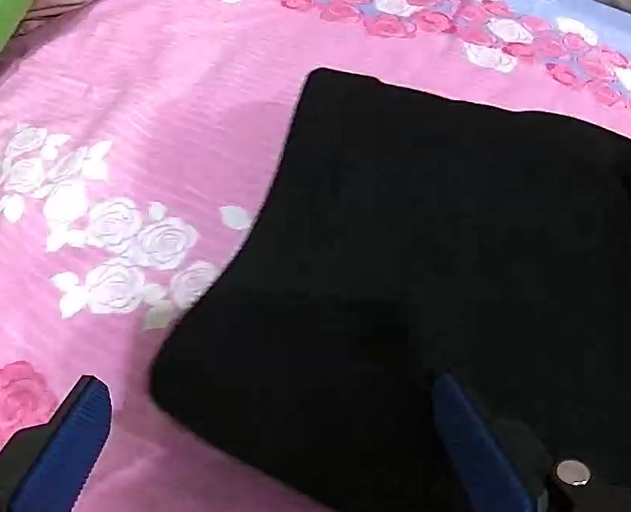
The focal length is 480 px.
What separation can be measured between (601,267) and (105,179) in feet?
0.67

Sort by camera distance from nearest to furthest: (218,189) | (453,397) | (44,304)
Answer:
(453,397) → (44,304) → (218,189)

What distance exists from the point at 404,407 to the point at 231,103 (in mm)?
167

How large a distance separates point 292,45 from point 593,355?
227 mm

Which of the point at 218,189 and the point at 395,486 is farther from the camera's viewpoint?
the point at 218,189

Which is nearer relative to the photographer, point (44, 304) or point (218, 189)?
point (44, 304)

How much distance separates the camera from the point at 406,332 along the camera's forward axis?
14.4cm

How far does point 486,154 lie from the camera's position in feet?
0.58

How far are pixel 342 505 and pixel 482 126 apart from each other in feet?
0.49

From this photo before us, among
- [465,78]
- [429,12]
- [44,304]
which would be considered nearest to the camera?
[44,304]

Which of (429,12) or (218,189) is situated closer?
(218,189)

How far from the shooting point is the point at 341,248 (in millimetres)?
159

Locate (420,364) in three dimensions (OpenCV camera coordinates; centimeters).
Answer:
(3.2, 3.2, 13.9)

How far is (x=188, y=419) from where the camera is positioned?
0.14m

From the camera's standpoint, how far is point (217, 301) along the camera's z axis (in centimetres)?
15.3

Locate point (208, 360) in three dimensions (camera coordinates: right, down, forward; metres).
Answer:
(-0.032, 0.032, 0.143)

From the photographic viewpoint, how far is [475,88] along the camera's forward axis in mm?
251

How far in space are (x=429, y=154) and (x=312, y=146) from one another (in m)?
0.04

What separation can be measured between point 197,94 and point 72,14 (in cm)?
16.8

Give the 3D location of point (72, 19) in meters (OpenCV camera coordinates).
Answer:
(-0.174, -0.173, 0.289)

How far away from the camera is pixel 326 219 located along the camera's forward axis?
0.542 ft

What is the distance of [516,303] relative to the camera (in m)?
0.15

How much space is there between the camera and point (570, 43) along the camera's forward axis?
11.94 inches
